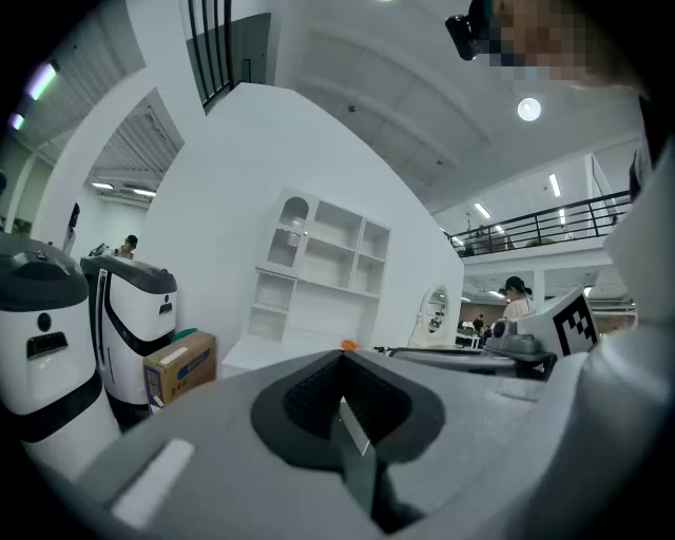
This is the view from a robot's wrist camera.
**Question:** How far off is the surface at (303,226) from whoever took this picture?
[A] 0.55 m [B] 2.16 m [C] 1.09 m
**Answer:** [C] 1.09 m

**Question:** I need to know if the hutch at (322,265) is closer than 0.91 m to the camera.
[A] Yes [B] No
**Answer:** [B] No

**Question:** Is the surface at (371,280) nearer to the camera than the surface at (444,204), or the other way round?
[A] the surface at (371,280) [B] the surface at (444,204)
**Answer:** [A] the surface at (371,280)

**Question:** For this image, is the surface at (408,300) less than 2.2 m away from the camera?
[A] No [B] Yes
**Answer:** [B] Yes

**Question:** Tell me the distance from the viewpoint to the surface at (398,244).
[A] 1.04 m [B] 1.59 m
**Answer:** [B] 1.59 m

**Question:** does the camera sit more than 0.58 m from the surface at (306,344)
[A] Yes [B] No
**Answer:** [A] Yes

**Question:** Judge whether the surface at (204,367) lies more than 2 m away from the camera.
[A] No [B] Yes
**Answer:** [A] No

